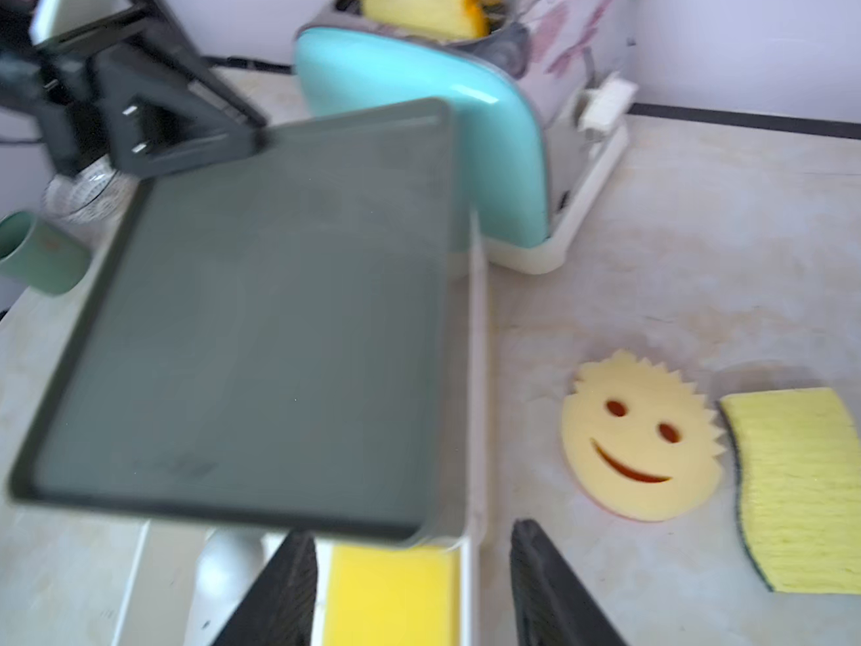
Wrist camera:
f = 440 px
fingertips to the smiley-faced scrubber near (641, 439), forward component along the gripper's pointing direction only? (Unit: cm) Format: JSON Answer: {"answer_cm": 17.1}
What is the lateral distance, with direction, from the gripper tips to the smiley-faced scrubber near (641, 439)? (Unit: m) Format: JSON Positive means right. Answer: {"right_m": 0.156}
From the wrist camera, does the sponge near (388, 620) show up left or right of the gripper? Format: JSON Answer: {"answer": "left"}
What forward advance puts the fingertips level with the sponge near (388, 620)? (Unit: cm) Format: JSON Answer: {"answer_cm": 7.5}
